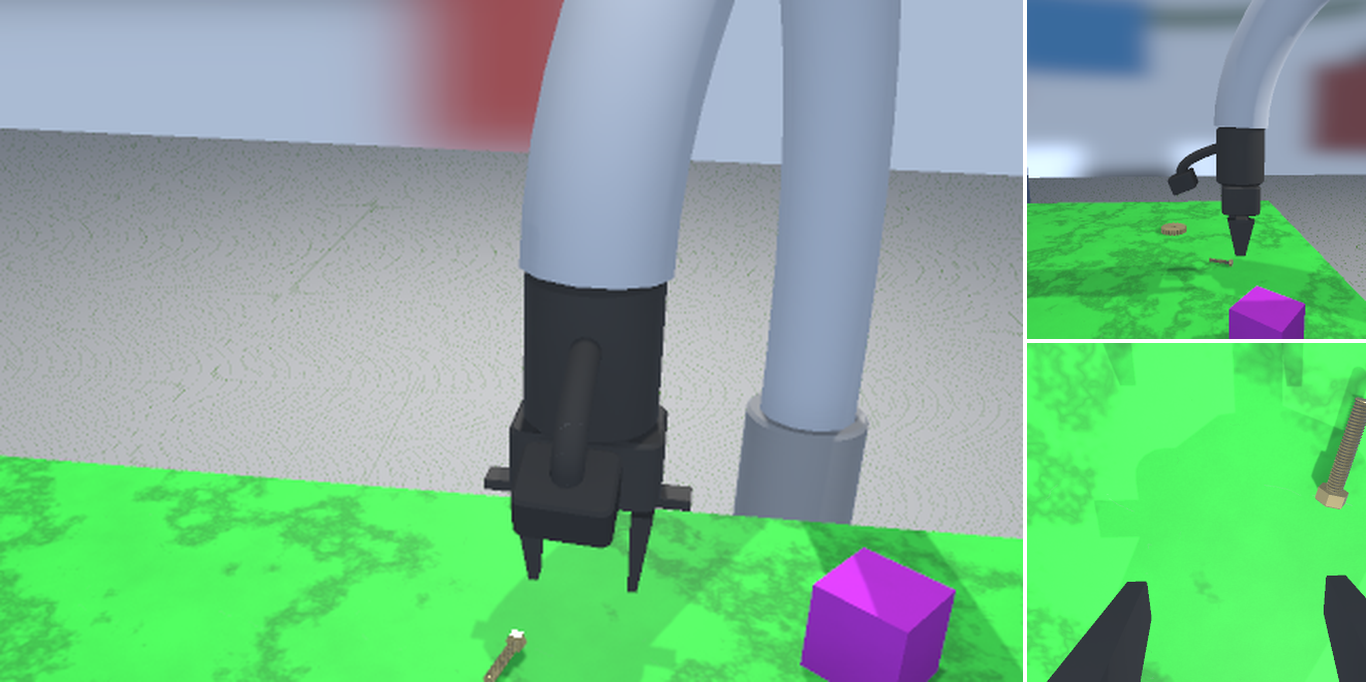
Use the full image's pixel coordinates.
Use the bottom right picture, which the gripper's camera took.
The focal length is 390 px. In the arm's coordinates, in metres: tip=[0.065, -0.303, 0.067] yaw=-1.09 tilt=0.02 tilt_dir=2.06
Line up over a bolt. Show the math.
Bolt: at (1344, 457)
Spot straight below the gripper: (1237, 516)
Error right in the picture: about 0.034 m
Error up in the picture: about 0.025 m
Picture right, in the arm's axes = (cos(yaw), sin(yaw)) = (cos(-1.09), sin(-1.09)) = (0.462, -0.887)
Picture up, in the arm's axes = (-sin(yaw), cos(yaw)) = (0.887, 0.462)
Move = error right * picture right + error up * picture up = 0.034 * (0.462, -0.887) + 0.025 * (0.887, 0.462) = (0.038, -0.019) m
Target = tip + move = (0.065, -0.303) + (0.038, -0.019) = (0.103, -0.322) m
Length of the move = sqrt(0.038^2 + (-0.019)^2) = 0.042 m
Already lined up (within 0.02 m)? 0.042 >= 0.02, so no
